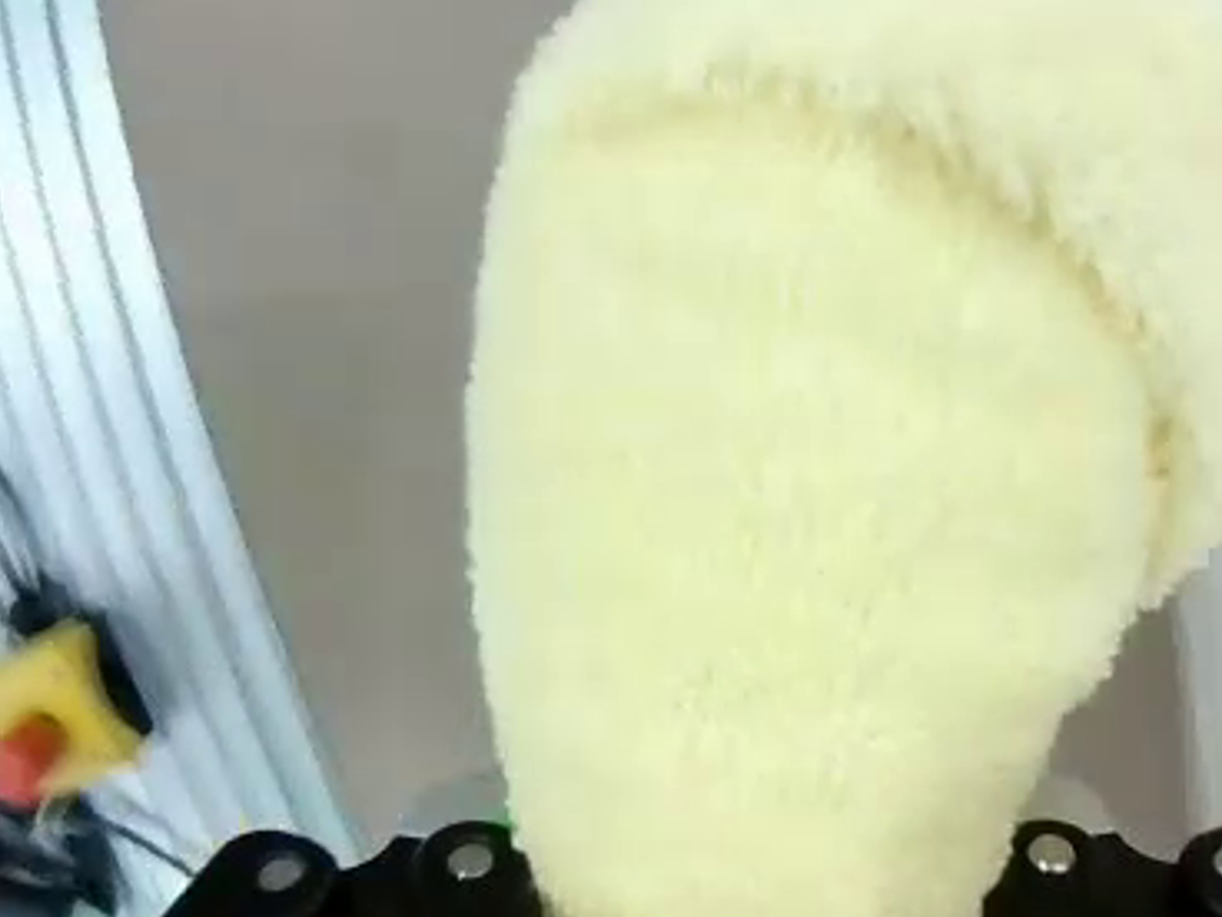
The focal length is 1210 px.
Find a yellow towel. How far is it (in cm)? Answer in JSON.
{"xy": [914, 204], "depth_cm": 7.9}
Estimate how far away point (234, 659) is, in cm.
57.6
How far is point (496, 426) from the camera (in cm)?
9.5
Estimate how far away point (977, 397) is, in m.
0.081
